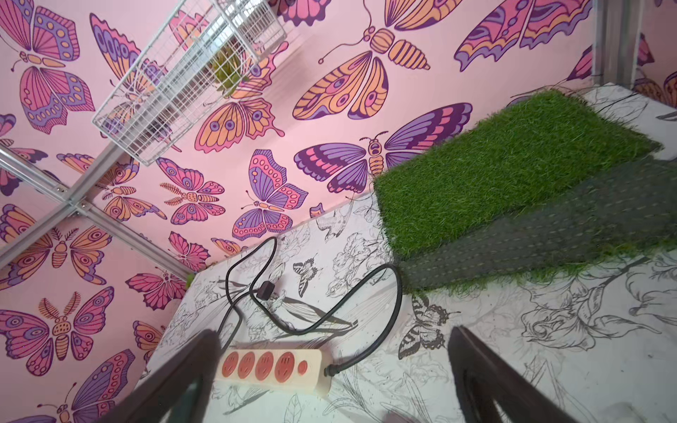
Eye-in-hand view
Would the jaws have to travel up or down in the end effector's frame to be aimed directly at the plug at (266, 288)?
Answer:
down
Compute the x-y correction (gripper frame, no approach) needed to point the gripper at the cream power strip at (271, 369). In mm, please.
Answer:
left: 95 mm / down: 281 mm
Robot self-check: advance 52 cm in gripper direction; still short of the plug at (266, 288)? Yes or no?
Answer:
no
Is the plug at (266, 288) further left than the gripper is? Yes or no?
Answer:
yes
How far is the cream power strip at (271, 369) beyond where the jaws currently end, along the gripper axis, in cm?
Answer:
15.9 cm
